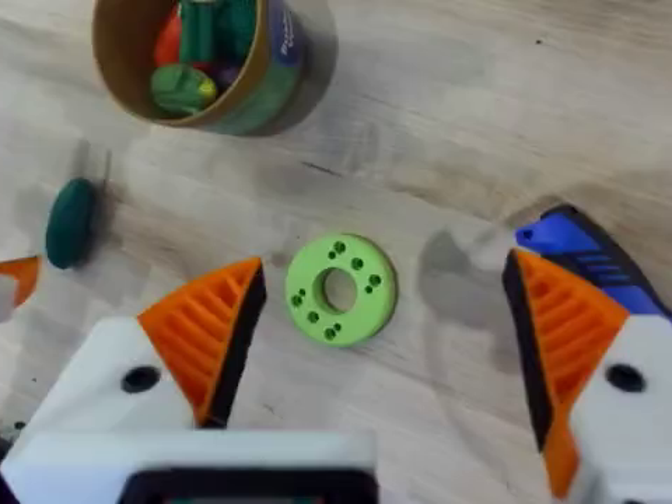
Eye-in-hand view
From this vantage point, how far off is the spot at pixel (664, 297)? It's about 13.2in away.
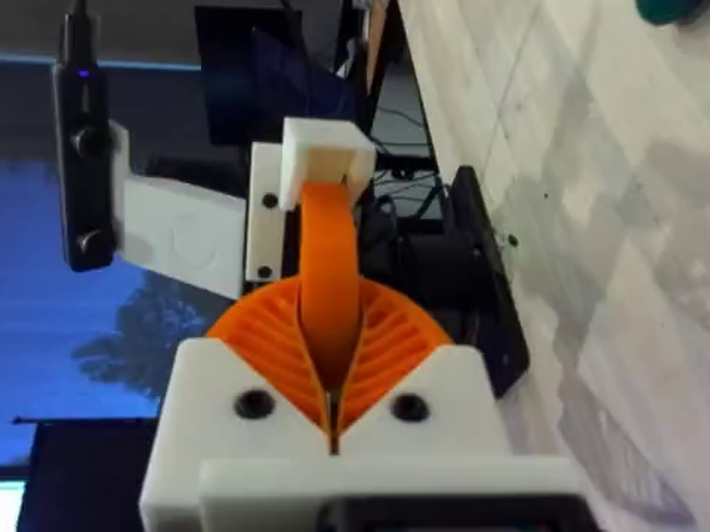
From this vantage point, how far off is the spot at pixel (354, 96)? It's about 36.7in away.
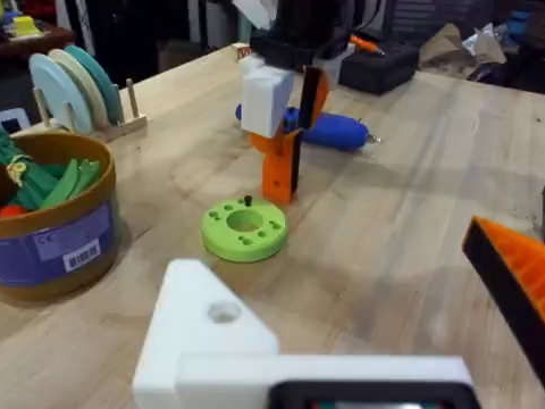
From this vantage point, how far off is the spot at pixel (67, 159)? It's about 16.0in away.
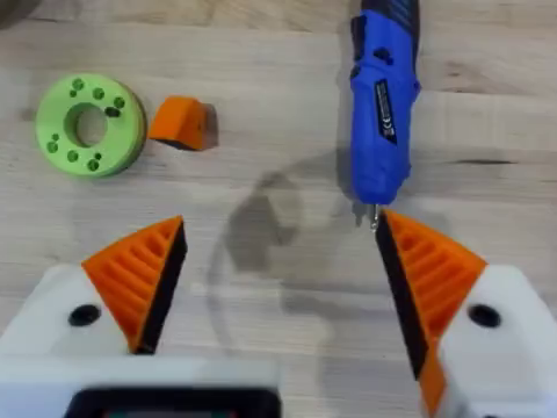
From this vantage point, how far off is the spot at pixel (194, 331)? It's about 15.0in away.
